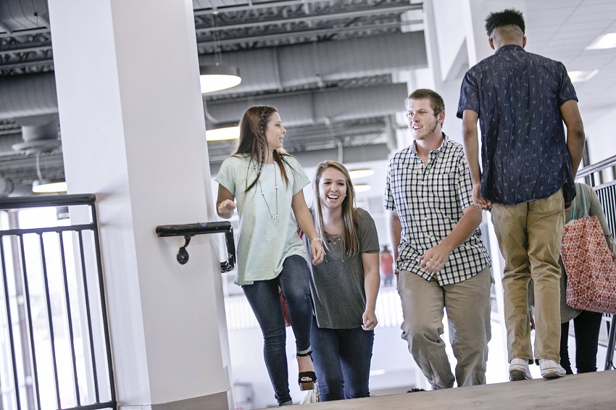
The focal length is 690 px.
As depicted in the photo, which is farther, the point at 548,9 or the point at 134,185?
the point at 548,9

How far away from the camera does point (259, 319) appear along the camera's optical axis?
332 cm

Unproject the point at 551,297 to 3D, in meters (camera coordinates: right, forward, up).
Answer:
(1.03, 2.92, -0.39)

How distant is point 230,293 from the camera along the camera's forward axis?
2234 cm

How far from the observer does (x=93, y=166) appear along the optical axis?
10.6 ft

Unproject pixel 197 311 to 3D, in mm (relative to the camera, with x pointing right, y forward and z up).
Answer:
(-517, 3221, -500)

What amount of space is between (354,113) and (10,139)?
759 centimetres

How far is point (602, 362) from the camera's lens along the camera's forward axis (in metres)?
5.30

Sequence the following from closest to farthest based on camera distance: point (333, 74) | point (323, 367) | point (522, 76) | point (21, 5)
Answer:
point (522, 76) < point (323, 367) < point (21, 5) < point (333, 74)

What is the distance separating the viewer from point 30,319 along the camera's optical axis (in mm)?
3078

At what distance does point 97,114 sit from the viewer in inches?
126

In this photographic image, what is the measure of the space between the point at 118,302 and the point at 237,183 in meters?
0.79

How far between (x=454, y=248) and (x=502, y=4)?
3.69 metres

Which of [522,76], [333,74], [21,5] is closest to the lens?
[522,76]

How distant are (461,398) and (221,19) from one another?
768 centimetres

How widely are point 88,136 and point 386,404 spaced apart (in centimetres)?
182

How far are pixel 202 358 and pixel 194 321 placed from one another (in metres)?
0.17

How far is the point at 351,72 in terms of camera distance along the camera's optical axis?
10.4m

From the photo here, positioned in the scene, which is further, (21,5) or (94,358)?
(21,5)

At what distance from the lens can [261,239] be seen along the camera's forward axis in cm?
332

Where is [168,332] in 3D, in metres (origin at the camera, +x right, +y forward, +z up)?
(-0.64, 3.14, -0.58)

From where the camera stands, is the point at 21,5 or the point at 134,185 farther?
the point at 21,5

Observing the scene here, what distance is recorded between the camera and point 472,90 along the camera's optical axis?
309cm
